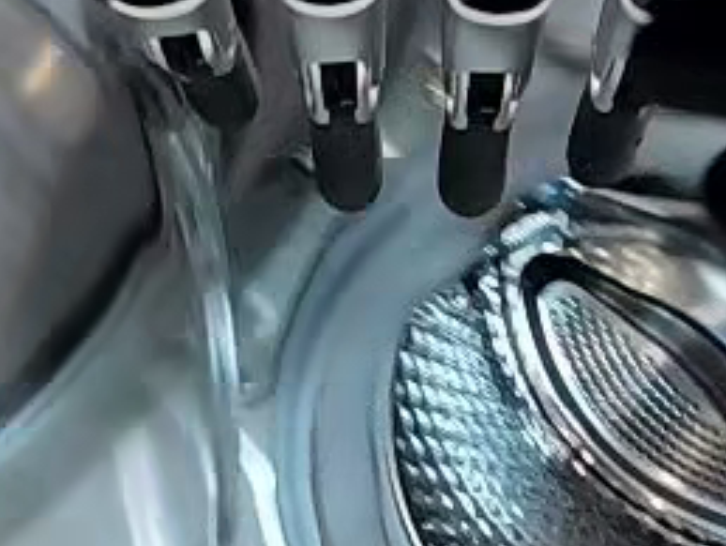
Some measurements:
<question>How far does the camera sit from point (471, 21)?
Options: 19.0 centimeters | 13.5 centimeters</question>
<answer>13.5 centimeters</answer>
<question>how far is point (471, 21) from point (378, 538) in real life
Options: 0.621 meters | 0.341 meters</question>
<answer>0.341 meters</answer>
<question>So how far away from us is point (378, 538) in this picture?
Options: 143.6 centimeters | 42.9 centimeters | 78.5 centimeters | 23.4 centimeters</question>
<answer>42.9 centimeters</answer>
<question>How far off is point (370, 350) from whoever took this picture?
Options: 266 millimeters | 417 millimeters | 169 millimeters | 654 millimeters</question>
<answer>417 millimeters</answer>
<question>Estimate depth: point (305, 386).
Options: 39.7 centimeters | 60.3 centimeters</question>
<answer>39.7 centimeters</answer>
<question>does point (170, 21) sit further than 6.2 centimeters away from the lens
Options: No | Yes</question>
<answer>Yes</answer>
